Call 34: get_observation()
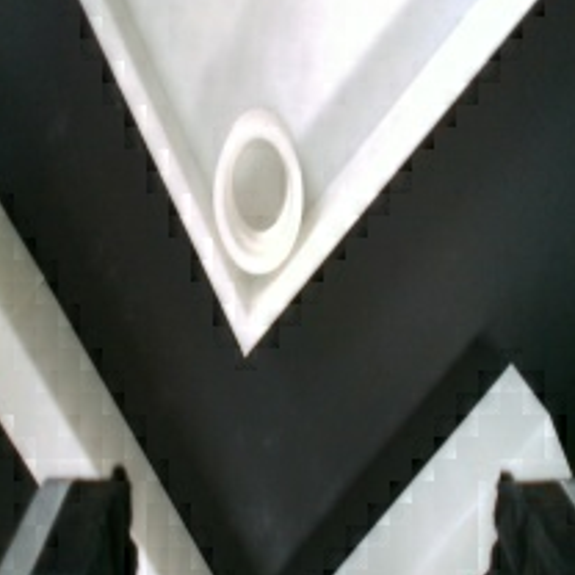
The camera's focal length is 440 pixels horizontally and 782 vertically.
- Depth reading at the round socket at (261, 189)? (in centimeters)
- It's 17.6 cm away.
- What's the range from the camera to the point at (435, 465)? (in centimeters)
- Approximately 20.3 cm.
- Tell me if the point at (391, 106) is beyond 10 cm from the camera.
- yep
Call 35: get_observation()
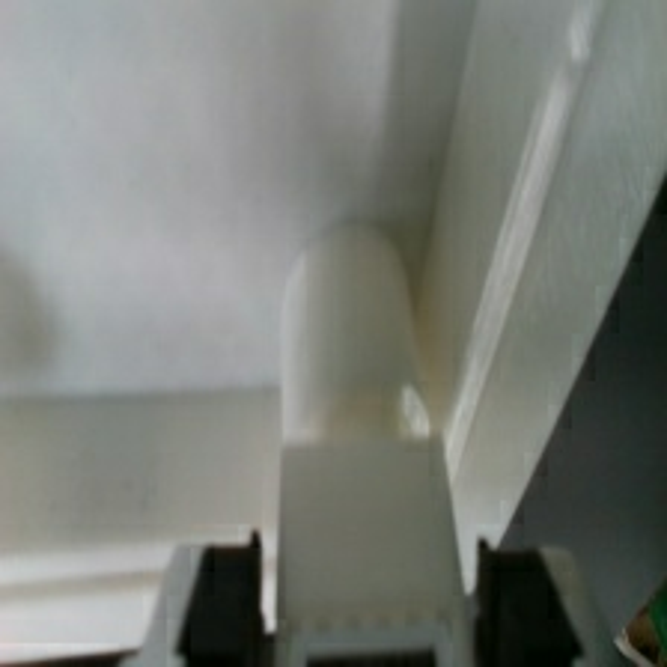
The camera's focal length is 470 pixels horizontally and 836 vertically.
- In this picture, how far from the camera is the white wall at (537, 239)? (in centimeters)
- Looks like 8.7 cm.
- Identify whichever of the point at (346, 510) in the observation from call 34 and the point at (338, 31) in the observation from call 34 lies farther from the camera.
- Looks like the point at (346, 510) in the observation from call 34.
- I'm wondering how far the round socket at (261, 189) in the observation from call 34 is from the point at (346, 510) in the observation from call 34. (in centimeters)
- My estimate is 9.9 cm.
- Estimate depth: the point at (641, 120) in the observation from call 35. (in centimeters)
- Somewhere near 7.8 cm.
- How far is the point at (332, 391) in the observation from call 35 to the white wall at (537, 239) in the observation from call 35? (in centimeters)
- Around 4.1 cm, point to point.
